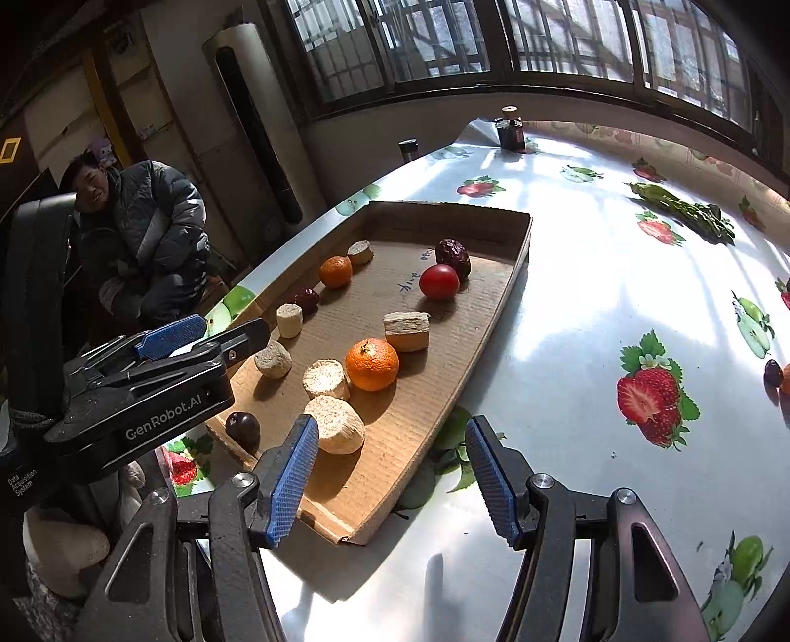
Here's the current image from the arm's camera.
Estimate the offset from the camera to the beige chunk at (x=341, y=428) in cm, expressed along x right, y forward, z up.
(-2.7, 16.0, -4.8)

